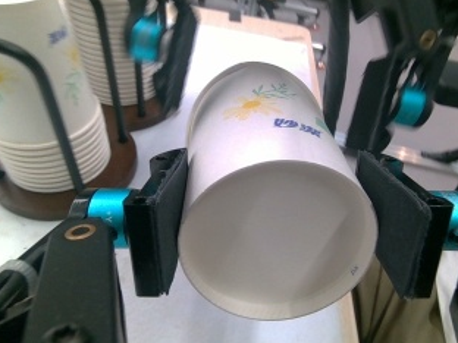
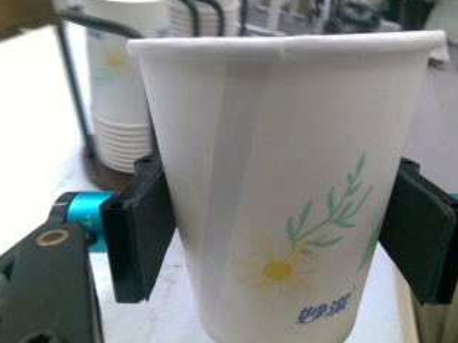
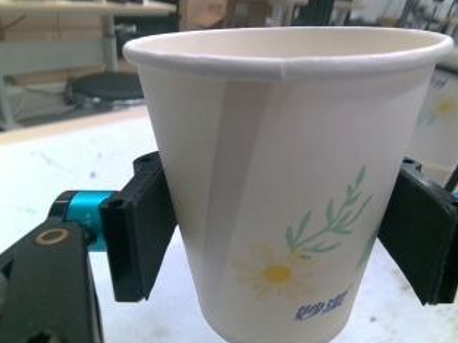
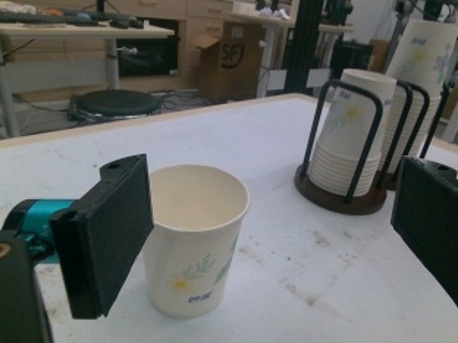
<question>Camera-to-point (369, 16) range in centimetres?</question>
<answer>390.7 centimeters</answer>
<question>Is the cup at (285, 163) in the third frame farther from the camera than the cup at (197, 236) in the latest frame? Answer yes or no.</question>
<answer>No</answer>
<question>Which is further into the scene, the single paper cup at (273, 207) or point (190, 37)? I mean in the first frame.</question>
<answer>Point (190, 37)</answer>
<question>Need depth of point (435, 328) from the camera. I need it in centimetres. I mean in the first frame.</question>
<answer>28.4 centimeters</answer>
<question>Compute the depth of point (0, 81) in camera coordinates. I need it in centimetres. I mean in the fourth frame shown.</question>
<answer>149.7 centimeters</answer>
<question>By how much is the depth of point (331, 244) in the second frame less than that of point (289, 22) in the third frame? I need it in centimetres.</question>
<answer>224.2 centimeters</answer>
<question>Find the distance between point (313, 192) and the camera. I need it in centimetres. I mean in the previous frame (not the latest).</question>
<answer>6.7 centimeters</answer>
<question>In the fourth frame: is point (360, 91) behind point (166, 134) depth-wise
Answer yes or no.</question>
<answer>No</answer>
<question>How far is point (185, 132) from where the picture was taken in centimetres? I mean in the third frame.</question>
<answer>7.0 centimeters</answer>
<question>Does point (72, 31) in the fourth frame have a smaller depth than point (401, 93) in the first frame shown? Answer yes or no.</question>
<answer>No</answer>
